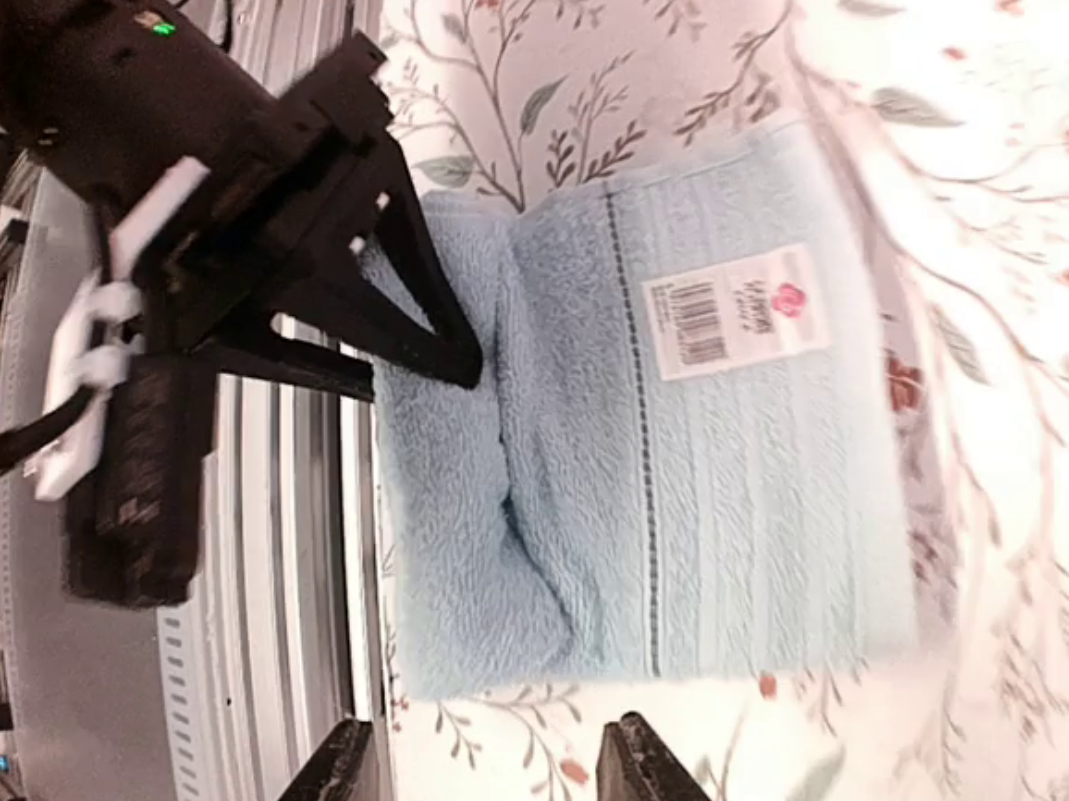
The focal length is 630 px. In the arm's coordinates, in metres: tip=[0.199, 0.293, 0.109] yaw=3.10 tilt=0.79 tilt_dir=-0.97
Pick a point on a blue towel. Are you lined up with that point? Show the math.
Blue towel: at (638, 507)
Going straight down, the gripper lands at: (651, 641)
Error right in the image: about -0.002 m
Error up in the image: about 0.040 m
Image right, in the arm's axes = (cos(yaw), sin(yaw)) = (cos(3.10), sin(3.10)) = (-0.999, 0.042)
Image up, in the arm's axes = (-sin(yaw), cos(yaw)) = (-0.042, -0.999)
Move = error right * image right + error up * image up = -0.002 * (-0.999, 0.042) + 0.040 * (-0.042, -0.999) = (0.000, -0.040) m
New position = tip + move = (0.199, 0.293) + (0.000, -0.040) = (0.199, 0.253) m
Length of the move = sqrt(0.000^2 + (-0.040)^2) = 0.040 m
Lined up (within 0.02 m)? 0.040 >= 0.02, so no
